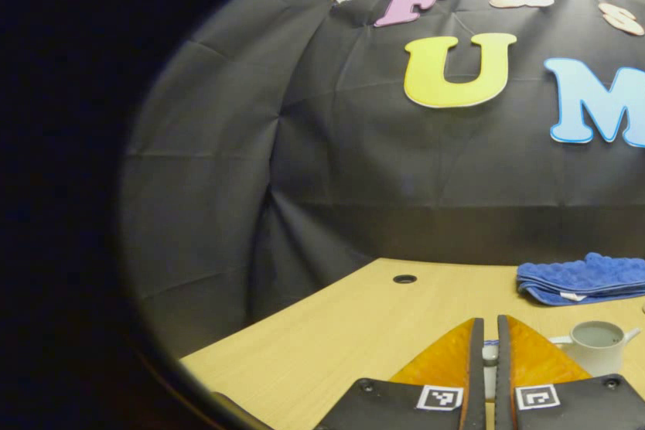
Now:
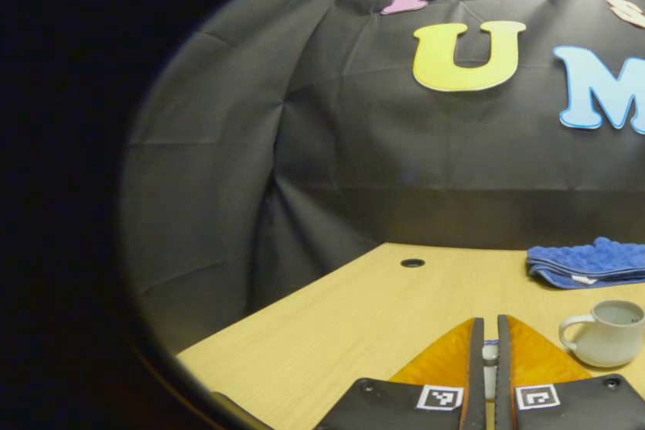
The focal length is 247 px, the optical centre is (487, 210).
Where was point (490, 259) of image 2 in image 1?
[481, 275]
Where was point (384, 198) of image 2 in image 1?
[378, 214]
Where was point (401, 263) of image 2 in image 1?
[394, 279]
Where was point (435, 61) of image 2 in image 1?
[426, 76]
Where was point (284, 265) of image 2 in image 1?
[282, 278]
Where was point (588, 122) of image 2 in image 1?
[578, 136]
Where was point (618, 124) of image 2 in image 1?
[609, 137]
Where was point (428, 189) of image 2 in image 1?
[419, 206]
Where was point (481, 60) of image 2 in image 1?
[471, 75]
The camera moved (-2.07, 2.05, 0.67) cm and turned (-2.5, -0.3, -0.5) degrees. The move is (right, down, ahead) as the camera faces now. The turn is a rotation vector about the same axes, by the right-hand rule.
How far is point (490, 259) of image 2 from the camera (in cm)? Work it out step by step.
Match in image 1: (481, 275)
Lens distortion: too large to triangulate
Depth ≈ 60.3 cm
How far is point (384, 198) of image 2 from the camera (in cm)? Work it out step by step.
Match in image 1: (378, 214)
Lens distortion: too large to triangulate
Depth ≈ 65.1 cm
